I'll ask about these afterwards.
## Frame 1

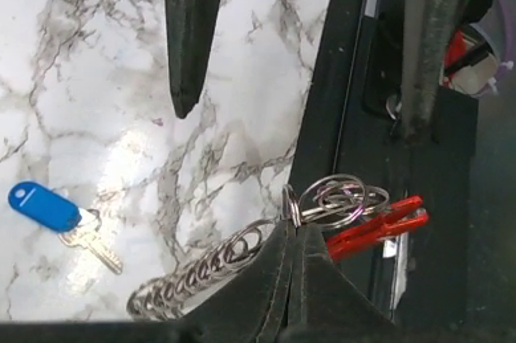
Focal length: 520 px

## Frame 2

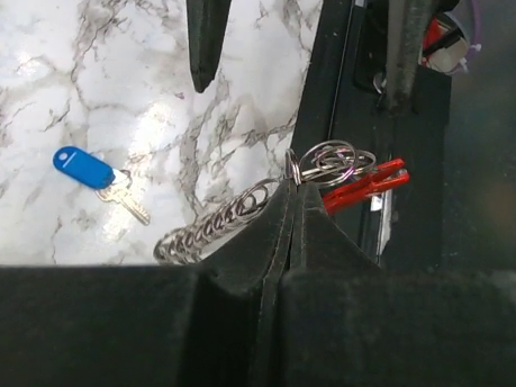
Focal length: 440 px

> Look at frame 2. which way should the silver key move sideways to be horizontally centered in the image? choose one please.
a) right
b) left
a
